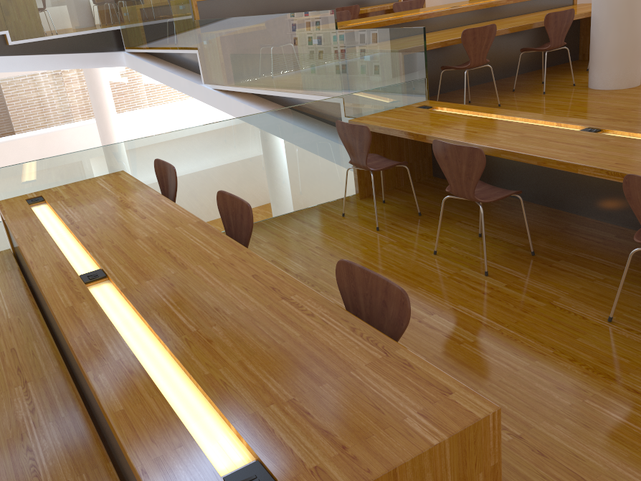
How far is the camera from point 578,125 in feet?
12.2

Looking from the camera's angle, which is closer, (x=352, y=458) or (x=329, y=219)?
(x=352, y=458)

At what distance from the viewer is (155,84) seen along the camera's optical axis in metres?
14.9

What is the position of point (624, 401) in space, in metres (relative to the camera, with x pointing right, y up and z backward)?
(1.12, -0.59, -2.34)

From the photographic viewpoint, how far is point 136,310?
7.07 ft

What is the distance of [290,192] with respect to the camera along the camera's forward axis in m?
4.68

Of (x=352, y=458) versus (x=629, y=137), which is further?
(x=629, y=137)

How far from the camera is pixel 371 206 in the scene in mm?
4651

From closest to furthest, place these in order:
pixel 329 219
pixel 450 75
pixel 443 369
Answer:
1. pixel 443 369
2. pixel 329 219
3. pixel 450 75

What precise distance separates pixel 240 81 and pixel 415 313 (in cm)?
490

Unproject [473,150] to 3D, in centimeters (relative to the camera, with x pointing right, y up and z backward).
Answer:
(77, 46, -322)

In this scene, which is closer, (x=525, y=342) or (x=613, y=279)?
(x=525, y=342)

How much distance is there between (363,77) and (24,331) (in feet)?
12.1

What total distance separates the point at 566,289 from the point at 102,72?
11147 millimetres

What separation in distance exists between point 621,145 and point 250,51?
4.60 metres

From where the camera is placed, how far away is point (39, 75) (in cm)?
1358

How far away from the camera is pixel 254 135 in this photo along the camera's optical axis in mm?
4421

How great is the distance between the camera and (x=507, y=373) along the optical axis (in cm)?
259

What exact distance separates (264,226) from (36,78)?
11.2m

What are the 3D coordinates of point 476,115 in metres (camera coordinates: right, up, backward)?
(1.07, 0.86, -4.39)

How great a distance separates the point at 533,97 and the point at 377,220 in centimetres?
244

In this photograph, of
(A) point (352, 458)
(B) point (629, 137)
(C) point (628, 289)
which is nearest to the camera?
(A) point (352, 458)

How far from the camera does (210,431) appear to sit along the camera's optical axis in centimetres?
153
